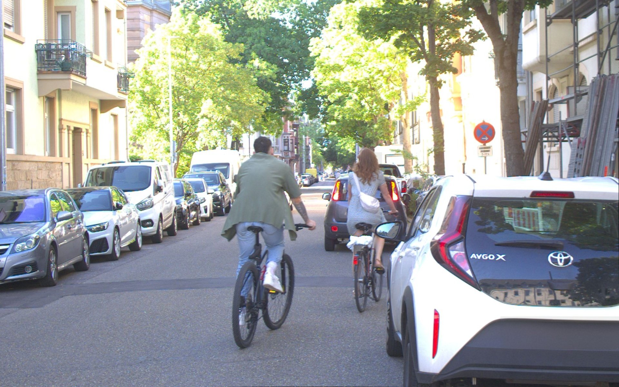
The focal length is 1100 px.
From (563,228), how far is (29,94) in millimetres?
26438

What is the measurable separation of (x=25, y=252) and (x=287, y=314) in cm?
589

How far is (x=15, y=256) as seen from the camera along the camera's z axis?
15.2 meters

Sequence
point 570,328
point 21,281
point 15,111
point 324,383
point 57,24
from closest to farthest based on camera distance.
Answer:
point 570,328, point 324,383, point 21,281, point 15,111, point 57,24

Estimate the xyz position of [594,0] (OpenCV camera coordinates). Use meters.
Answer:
(6.11, -4.01, 23.56)

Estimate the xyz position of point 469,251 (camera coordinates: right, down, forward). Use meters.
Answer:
(0.94, 0.36, 6.41)

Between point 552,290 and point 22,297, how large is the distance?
9946 millimetres

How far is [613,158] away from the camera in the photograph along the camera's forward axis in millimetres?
17258

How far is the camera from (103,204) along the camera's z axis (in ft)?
71.4

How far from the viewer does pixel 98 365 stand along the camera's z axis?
9.09m

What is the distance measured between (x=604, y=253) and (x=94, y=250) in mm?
13790

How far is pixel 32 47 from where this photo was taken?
3104 centimetres

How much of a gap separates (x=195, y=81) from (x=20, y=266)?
51746 mm

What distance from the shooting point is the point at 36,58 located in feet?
103

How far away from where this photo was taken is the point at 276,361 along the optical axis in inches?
356

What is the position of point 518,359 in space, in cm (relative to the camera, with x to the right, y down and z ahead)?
(118, 94, 616)

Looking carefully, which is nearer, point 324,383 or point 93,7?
point 324,383

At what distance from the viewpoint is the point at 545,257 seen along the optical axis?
629cm

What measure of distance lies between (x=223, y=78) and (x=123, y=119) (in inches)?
752

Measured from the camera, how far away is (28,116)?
30.9m

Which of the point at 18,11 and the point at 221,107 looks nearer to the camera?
the point at 18,11

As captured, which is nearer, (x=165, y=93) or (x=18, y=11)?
(x=18, y=11)

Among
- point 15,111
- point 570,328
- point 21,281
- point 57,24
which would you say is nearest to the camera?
point 570,328
